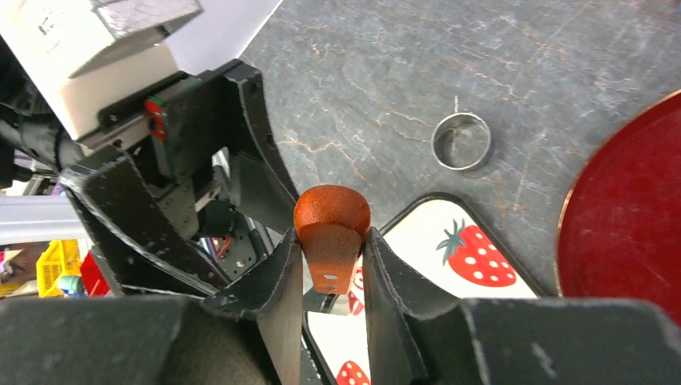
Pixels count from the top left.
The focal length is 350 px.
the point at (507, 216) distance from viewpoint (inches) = 14.0
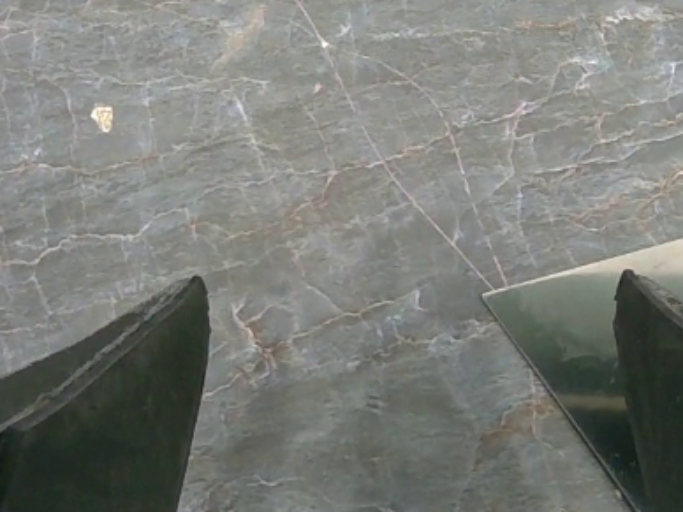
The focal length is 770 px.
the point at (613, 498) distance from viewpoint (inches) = 7.4
